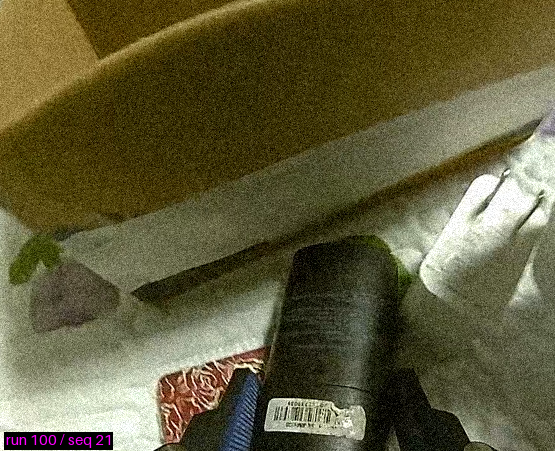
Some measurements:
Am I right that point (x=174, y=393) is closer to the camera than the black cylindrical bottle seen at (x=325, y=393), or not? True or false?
false

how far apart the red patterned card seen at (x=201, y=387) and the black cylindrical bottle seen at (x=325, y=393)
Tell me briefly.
Around 50 mm, point to point.

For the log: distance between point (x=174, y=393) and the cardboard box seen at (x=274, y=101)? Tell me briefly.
My estimate is 101 mm.

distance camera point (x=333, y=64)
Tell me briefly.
I'd estimate 83 mm.

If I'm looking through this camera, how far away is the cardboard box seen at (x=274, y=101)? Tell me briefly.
Roughly 85 mm from the viewpoint.

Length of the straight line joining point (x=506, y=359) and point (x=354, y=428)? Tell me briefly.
61 mm

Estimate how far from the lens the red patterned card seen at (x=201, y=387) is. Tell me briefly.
Looks like 126 mm.

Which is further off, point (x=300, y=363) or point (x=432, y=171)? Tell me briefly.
Point (x=432, y=171) lies farther out.

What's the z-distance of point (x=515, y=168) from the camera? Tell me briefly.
I'd say 161 mm.

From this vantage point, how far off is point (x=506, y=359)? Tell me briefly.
Approximately 109 mm.

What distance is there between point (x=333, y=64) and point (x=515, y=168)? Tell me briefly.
roughly 127 mm

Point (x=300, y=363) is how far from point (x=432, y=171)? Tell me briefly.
roughly 97 mm

